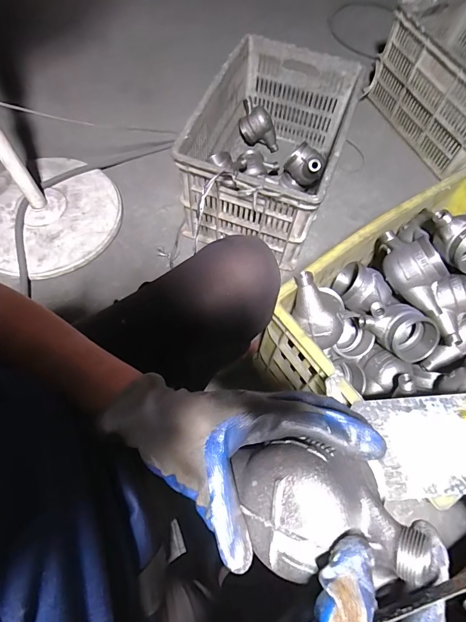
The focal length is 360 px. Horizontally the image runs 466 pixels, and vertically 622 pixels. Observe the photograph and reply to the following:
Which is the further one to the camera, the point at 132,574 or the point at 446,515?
the point at 446,515

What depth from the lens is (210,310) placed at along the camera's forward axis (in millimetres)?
393

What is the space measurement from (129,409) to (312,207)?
582 millimetres

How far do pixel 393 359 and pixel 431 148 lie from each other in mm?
771

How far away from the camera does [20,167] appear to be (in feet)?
2.573

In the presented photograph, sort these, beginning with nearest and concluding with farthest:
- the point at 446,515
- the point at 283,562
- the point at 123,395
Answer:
the point at 283,562
the point at 123,395
the point at 446,515

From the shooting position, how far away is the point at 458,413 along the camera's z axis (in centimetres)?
48.0

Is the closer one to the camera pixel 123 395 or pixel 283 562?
pixel 283 562

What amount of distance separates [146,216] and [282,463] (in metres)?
0.875

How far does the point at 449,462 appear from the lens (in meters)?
0.455

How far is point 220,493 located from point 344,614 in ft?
0.283

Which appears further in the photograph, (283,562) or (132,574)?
(132,574)

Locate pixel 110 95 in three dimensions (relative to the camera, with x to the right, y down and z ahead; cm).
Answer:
(-40.4, -71.2, 119.1)

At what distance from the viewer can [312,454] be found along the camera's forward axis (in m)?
0.220

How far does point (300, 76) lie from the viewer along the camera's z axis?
2.992 ft

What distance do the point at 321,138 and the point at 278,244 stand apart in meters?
0.414

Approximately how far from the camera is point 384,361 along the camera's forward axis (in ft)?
1.982

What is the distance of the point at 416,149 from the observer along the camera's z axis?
3.628 feet

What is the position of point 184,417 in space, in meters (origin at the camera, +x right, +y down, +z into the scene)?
(-0.032, 0.069, 0.236)

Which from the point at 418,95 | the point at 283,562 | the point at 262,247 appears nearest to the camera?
the point at 283,562

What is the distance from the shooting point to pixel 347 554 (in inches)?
7.27

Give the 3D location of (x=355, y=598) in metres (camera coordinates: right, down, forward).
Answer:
(0.058, 0.137, 0.172)

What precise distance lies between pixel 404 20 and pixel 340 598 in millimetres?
1269
